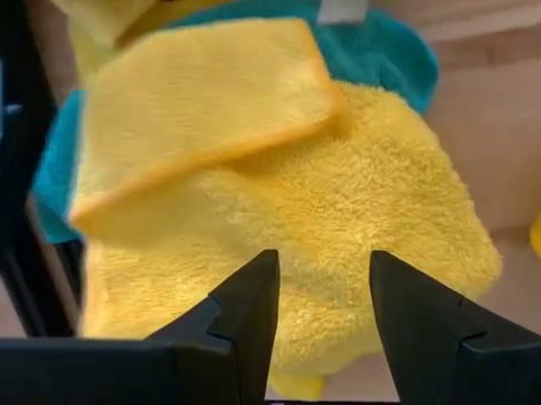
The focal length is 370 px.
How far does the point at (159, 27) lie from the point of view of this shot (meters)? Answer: 0.174
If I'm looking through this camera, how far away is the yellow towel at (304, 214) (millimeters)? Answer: 137
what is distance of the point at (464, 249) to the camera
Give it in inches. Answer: 5.8
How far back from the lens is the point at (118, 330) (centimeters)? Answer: 14.4
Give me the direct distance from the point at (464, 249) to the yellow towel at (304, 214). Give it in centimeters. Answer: 7.1
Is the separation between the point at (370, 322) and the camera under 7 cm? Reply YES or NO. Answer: NO
